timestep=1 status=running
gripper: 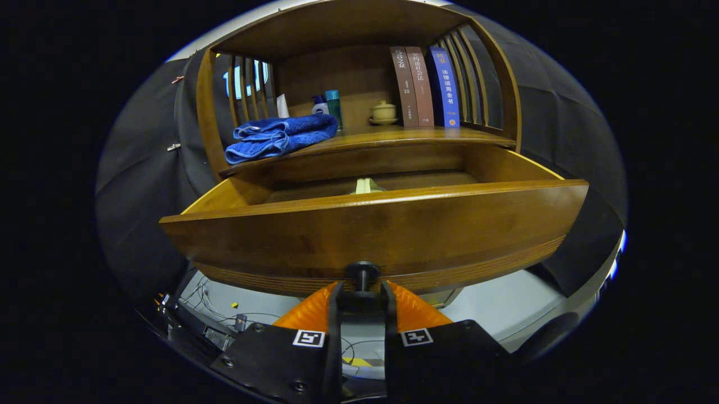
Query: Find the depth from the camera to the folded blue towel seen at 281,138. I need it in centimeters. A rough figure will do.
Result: 24
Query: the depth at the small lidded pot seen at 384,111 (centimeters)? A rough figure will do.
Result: 40
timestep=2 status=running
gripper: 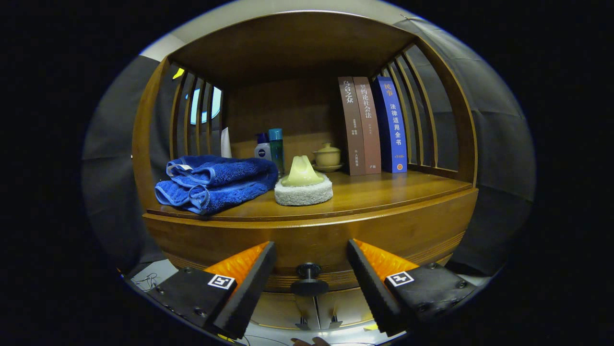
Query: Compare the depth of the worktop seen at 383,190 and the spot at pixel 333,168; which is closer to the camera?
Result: worktop seen at 383,190
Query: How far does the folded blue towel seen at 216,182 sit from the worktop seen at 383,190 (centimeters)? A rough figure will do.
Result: 22
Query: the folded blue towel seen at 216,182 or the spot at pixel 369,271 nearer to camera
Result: spot at pixel 369,271
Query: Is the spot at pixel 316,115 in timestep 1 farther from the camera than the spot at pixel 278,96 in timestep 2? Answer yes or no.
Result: No
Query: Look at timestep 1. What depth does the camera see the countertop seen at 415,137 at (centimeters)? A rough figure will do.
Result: 23
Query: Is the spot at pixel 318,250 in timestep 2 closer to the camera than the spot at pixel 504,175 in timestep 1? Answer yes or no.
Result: Yes
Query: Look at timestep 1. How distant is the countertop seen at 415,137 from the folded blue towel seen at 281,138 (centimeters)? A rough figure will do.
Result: 20
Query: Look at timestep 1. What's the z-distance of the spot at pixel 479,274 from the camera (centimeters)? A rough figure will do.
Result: 14
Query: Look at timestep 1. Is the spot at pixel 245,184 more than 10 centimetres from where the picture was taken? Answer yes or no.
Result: Yes
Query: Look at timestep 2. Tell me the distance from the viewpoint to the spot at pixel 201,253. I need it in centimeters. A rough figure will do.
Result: 13
